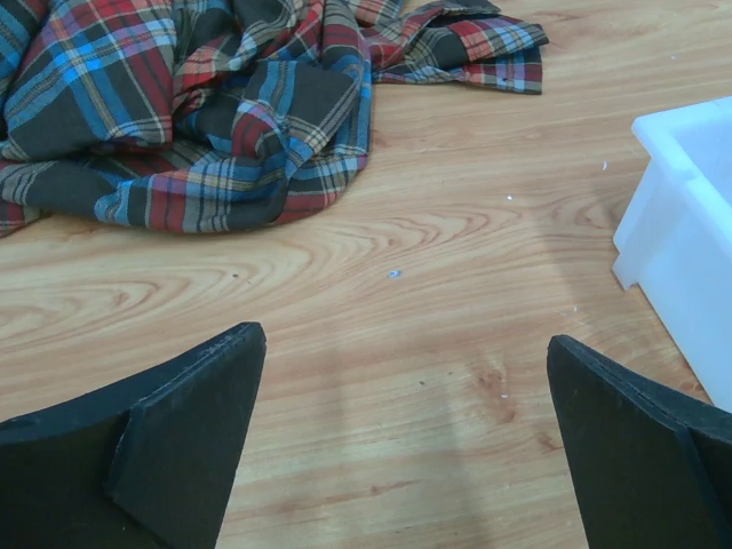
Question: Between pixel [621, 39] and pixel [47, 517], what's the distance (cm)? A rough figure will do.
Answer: 42cm

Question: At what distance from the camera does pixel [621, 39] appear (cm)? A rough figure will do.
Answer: 35cm

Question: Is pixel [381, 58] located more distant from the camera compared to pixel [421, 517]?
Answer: yep

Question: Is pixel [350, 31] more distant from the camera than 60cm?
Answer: nope

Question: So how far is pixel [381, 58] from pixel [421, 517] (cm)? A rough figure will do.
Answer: 29cm

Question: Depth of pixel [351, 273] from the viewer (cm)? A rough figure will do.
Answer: 27cm

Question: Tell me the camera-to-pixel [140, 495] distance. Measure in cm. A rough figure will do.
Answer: 9cm

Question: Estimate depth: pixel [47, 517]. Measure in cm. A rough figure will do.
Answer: 7cm

